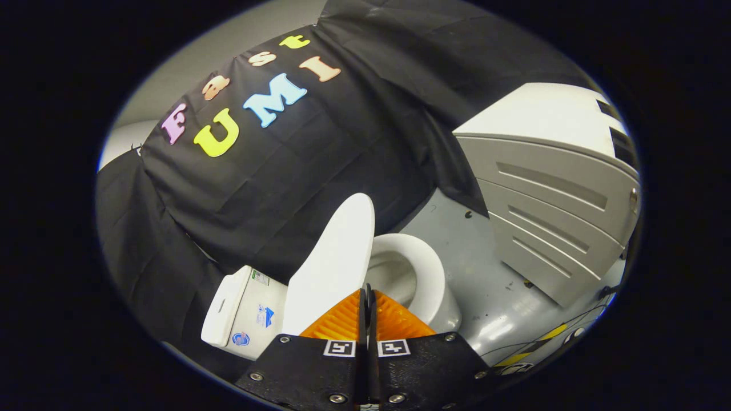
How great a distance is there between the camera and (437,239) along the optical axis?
0.878 metres

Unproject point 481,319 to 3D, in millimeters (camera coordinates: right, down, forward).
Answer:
(376, 418, 456)

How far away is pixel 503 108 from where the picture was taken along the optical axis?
253 millimetres

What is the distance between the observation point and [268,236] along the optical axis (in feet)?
3.297

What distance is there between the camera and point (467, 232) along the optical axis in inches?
31.32

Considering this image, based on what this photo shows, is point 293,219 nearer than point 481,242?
No

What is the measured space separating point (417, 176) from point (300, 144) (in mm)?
778

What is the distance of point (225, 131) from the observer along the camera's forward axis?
2.613 ft

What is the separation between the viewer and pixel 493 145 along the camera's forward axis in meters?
0.232

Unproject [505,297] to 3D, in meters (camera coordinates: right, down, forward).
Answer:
(0.463, 0.331, 0.457)

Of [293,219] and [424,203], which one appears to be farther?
[424,203]

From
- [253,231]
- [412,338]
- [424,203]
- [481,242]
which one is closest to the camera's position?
[412,338]

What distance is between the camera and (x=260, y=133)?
2.864ft

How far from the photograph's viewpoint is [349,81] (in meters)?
0.906

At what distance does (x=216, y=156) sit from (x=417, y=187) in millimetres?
1351

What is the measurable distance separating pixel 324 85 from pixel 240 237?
120.0cm

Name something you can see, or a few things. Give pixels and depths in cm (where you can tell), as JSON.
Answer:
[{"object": "grey floor", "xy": [486, 268], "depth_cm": 60.6}, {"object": "toilet lid", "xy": [334, 262]}, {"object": "pale grey cabinet", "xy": [548, 189]}, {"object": "cistern", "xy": [245, 311], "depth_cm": 32.3}, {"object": "bowl", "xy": [425, 279]}, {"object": "black cloth wall", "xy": [320, 170], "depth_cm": 101.7}]

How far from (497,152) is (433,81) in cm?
75.5
